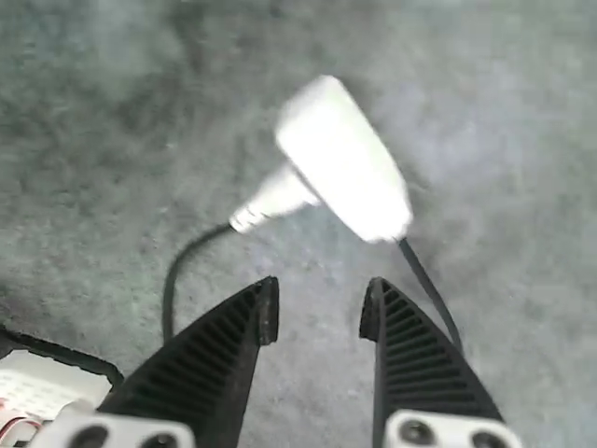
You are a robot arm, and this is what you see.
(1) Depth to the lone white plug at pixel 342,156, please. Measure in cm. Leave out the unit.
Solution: 13.6
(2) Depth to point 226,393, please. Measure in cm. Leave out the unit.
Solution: 8.8
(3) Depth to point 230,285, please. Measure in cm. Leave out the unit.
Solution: 19.4
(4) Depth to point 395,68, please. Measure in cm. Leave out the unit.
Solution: 13.8
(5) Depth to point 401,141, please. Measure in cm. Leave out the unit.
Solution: 15.0
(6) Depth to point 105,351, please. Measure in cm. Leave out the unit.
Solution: 22.9
